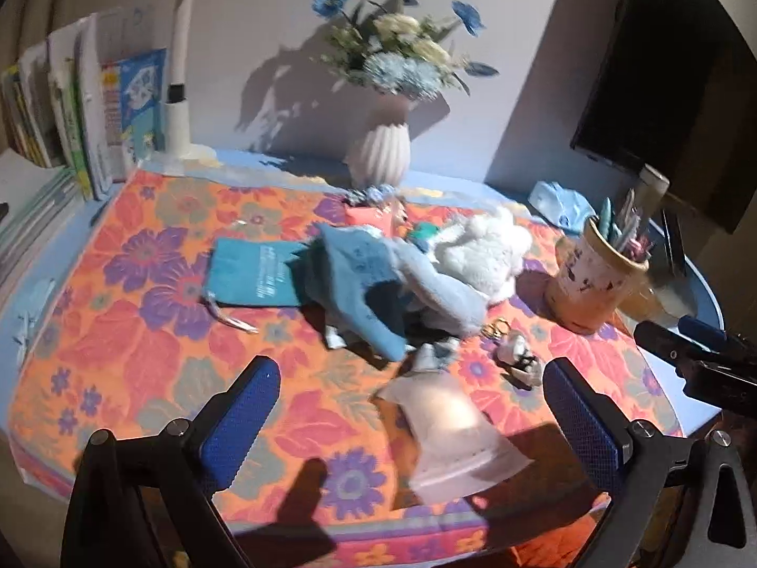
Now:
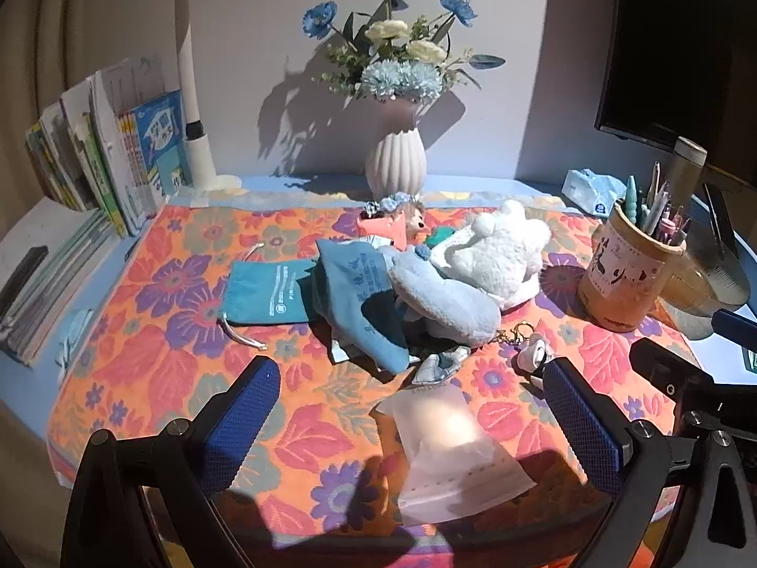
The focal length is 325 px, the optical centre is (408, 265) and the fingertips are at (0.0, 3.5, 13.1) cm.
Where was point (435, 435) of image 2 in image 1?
[441, 420]
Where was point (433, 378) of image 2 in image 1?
[433, 366]
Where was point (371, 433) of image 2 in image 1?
[372, 419]
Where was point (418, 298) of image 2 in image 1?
[428, 290]
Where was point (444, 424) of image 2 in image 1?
[447, 409]
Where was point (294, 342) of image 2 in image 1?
[285, 326]
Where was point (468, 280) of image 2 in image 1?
[458, 277]
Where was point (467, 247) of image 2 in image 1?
[457, 246]
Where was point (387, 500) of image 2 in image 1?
[396, 484]
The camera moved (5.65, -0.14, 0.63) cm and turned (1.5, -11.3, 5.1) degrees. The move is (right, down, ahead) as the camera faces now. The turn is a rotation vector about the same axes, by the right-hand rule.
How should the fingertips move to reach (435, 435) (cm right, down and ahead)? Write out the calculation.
In image 1: (441, 420)
Lens distortion: large, but it mostly cancels out here
With the camera's turn undone = (441, 420) rotated by (-1.5, 11.3, -5.1) degrees = (524, 431)
Parallax in x = 524 - 435 = 89 px
Pixels from centre = 524 - 408 = 116 px
Depth = (focal length · move right - pixels from centre · move ahead) / parallax = (325 · 5.65 - 116 · 0.63) / 89 = (1836.25 - 73.08) / 89 = 1763.17 / 89 = 19.8 cm
Right of the camera ≈ 1.8 cm
Down from the camera ≈ 11.5 cm
From the fingertips = (right, down, depth) - fingertips = (1.8, 11.5, 19.8) - (0.0, 3.5, 13.1) = (1.8, 8.0, 6.7) cm
If I closed now, would that point be between the fingertips? no
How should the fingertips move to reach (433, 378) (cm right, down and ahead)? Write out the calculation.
In image 1: (433, 366)
Lens distortion: small
With the camera's turn undone = (433, 366) rotated by (-1.5, 11.3, -5.1) degrees = (510, 374)
Parallax in x = 510 - 433 = 77 px
Pixels from centre = 510 - 408 = 102 px
Depth = (focal length · move right - pixels from centre · move ahead) / parallax = (325 · 5.65 - 102 · 0.63) / 77 = (1836.25 - 64.26) / 77 = 1771.99 / 77 = 23.0 cm
Right of the camera ≈ 1.8 cm
Down from the camera ≈ 8.4 cm
From the fingertips = (right, down, depth) - fingertips = (1.8, 8.4, 23.0) - (0.0, 3.5, 13.1) = (1.8, 4.9, 9.9) cm
If I closed now, would that point be between the fingertips? no
